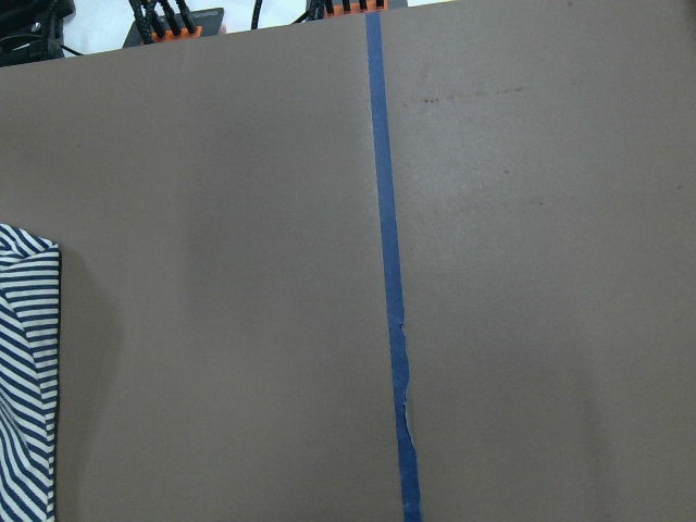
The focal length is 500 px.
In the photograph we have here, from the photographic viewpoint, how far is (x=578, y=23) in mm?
342

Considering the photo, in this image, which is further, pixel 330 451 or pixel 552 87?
pixel 552 87

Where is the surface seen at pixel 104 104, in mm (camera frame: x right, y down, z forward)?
(-179, -113, 368)

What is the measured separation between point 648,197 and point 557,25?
135 mm

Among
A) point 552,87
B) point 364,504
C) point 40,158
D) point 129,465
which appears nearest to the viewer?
point 364,504

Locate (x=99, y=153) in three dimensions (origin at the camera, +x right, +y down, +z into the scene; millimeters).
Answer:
(-177, -75, 357)

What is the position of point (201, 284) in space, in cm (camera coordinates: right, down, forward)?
(-9.4, 1.6, 32.0)

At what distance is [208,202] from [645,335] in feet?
0.910

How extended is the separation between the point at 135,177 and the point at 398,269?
19.3cm

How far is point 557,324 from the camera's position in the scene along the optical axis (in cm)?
28.8

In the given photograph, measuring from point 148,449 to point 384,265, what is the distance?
17.7 centimetres

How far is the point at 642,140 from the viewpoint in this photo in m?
0.313

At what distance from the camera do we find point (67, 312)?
12.89 inches

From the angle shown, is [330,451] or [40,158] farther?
[40,158]

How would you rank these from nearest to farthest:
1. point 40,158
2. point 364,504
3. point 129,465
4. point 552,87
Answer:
1. point 364,504
2. point 129,465
3. point 552,87
4. point 40,158

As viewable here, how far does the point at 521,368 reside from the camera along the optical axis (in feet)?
0.930

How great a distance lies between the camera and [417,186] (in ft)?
1.056

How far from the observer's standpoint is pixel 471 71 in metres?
0.341

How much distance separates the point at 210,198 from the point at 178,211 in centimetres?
2.3

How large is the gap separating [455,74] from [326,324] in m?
0.190

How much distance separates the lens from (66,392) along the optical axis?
313 mm

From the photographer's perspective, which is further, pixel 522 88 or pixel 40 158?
pixel 40 158

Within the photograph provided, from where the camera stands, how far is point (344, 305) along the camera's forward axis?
306mm
